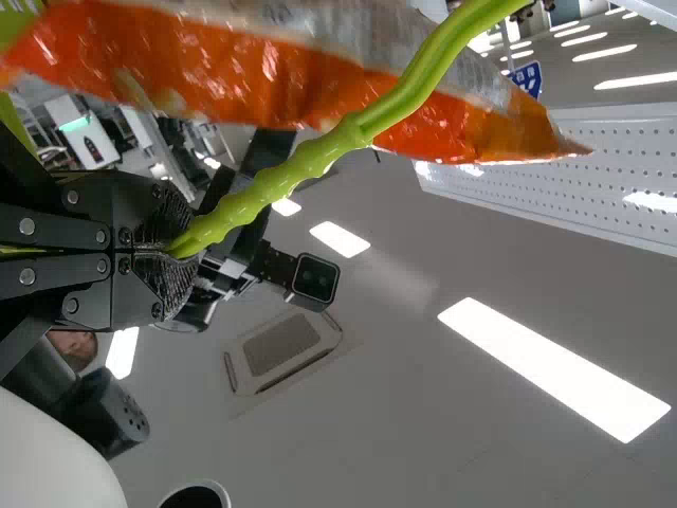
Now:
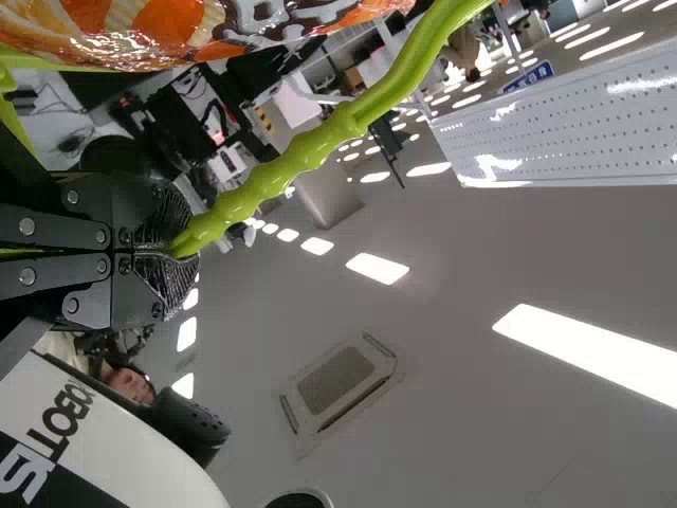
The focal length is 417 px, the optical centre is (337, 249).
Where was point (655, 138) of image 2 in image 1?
[613, 196]
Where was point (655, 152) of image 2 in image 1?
[611, 210]
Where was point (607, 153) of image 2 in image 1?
[570, 199]
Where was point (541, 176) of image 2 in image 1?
[503, 201]
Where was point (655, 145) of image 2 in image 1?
[612, 203]
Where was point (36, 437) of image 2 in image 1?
out of view
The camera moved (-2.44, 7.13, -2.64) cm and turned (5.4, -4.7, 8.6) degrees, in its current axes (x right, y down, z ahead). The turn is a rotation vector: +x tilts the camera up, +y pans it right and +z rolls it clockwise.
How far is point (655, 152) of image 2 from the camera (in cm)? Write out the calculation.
Same point in image 1: (611, 210)
Lens distortion: small
Without the rotation = (611, 210) rotated by (-5.4, 4.7, -8.6) degrees = (653, 203)
Shift in y = 203 - 152 = 51 px
Pixels from centre = 203 - 249 = -46 px
Depth = (focal length × move down - pixels from centre × move ahead) / shift = (417 × 7.13 - (-46) × (-2.64)) / 51 = (2973.21 - 121.44) / 51 = 2851.77 / 51 = 55.9 cm
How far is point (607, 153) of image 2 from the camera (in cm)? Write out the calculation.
Same point in image 1: (570, 199)
Lens distortion: small
Without the rotation = (570, 199) rotated by (-5.4, 4.7, -8.6) degrees = (606, 199)
Shift in y = 199 - 153 = 46 px
Pixels from centre = 199 - 249 = -50 px
Depth = (focal length × move down - pixels from centre × move ahead) / shift = (417 × 7.13 - (-50) × (-2.64)) / 46 = (2973.21 - 132) / 46 = 2841.21 / 46 = 61.8 cm
